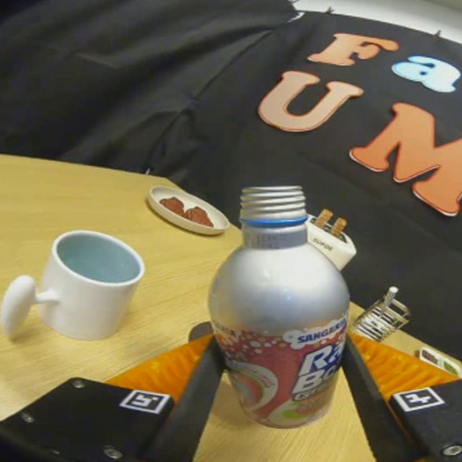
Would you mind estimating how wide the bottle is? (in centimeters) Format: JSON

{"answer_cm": 5.9}

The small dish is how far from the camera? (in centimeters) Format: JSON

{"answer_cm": 69.1}

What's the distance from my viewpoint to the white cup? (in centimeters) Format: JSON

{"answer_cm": 18.5}

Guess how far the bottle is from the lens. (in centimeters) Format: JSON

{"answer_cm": 10.3}

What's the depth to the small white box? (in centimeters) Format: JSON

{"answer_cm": 49.5}

